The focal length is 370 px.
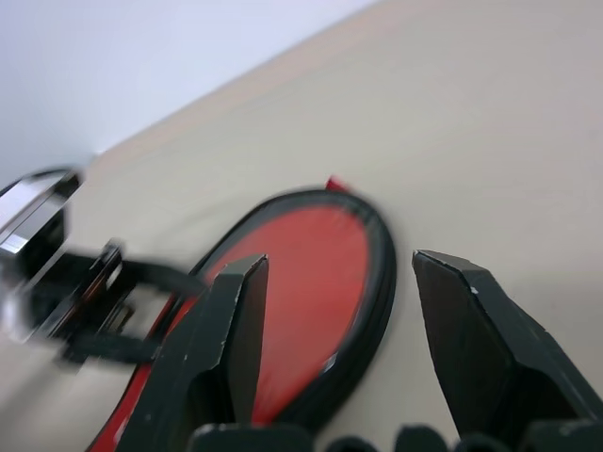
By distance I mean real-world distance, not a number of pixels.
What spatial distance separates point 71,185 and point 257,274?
0.192 metres

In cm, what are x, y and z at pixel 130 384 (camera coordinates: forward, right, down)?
(24.0, -10.8, 10.4)

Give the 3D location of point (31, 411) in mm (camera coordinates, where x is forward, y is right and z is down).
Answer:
(298, -215, 151)

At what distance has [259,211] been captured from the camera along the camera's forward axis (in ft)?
1.002

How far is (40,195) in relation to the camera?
20.7 cm

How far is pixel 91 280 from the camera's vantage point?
231mm

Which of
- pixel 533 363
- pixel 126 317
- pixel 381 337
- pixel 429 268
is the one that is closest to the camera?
pixel 533 363

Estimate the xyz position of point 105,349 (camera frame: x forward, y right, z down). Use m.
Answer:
(0.216, -0.112, 0.073)

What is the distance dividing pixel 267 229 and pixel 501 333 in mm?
226

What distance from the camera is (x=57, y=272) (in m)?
0.228

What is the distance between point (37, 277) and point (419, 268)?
228 mm

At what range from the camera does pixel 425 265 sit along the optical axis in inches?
3.77

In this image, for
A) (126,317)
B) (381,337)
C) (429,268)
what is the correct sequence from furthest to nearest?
(126,317) > (381,337) > (429,268)

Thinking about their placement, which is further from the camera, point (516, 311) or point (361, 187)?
point (361, 187)

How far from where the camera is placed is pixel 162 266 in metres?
0.263

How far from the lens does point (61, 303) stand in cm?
21.9

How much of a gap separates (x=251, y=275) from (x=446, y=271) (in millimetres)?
43

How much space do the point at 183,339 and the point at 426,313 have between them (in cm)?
6.2

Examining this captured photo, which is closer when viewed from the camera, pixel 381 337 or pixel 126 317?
pixel 381 337

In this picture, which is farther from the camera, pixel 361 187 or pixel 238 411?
pixel 361 187

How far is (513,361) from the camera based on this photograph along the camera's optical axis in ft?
0.198

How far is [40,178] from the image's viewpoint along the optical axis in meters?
0.217

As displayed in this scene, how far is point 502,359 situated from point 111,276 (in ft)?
0.806
